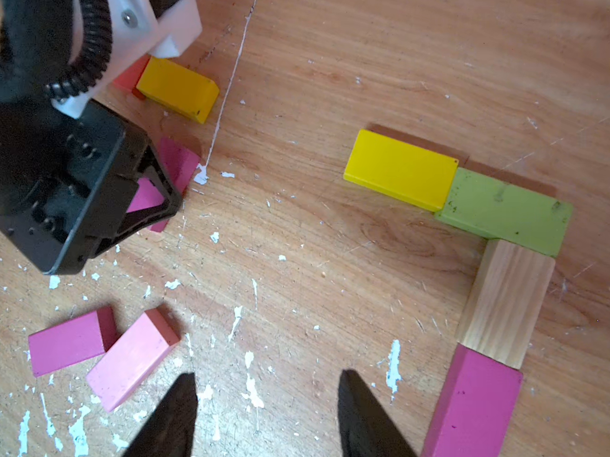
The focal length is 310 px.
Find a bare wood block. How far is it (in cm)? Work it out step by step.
Pixel: (506, 302)
Edge pixels: (486, 355), (523, 247)
Apparent span = √((523 - 486)² + (355 - 247)²) = 114 px
Real span ≈ 6.0 cm
Distance = focal length × real span / apparent span = 310 × 6.0 / 114 = 16.3 cm
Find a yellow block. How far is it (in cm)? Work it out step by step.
Pixel: (400, 168)
Edge pixels: (351, 154), (450, 187)
Apparent span = √((450 - 351)² + (187 - 154)²) = 104 px
Real span ≈ 6.1 cm
Distance = focal length × real span / apparent span = 310 × 6.1 / 104 = 18.2 cm
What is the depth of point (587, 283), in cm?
17.8
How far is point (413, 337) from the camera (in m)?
0.192
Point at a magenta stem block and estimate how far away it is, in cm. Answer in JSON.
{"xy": [472, 416], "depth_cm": 17.0}
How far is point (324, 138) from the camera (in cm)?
22.2
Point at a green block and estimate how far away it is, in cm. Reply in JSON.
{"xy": [504, 208], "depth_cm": 17.8}
